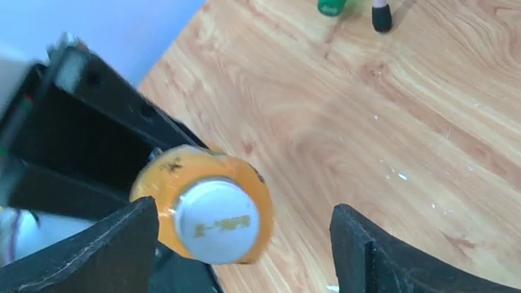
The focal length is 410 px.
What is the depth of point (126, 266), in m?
0.116
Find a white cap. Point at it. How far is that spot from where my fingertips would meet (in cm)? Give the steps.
Where the fingertips would meet: at (242, 208), depth ≈ 14.9 cm
White cap: at (216, 217), depth ≈ 14.7 cm
Forward = object depth - fingertip depth = 14.7 - 14.9 = -0.2 cm
Right of the fingertips ≈ -0.9 cm
Down from the fingertips ≈ 0.3 cm
Distance = √(forward² + right² + down²) = √((-0.2)² + (-0.9)² + 0.3²) = 1.0 cm
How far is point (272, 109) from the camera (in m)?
0.498
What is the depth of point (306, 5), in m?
0.537
